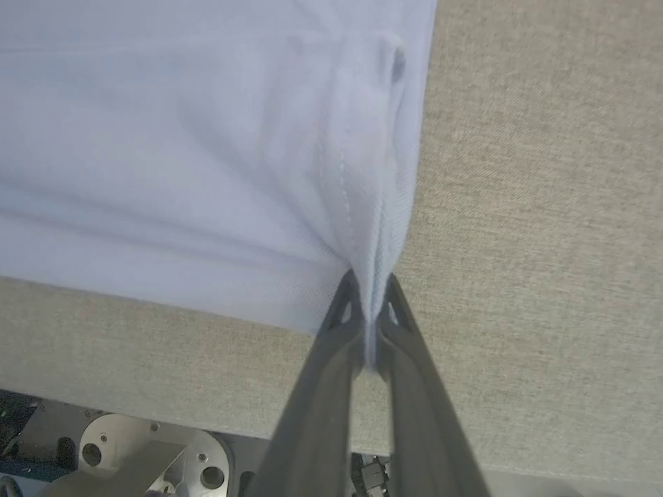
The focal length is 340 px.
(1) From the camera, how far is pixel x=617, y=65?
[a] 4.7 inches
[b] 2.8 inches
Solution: a
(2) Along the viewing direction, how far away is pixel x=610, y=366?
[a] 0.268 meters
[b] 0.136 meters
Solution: b
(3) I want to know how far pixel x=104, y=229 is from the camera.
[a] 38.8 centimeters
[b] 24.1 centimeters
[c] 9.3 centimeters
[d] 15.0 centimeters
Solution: d
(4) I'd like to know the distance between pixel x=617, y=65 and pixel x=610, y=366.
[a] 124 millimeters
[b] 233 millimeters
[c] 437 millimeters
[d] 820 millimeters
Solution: a
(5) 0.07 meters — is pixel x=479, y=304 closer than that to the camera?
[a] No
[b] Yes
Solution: a
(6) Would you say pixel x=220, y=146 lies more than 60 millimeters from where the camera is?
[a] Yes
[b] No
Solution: a
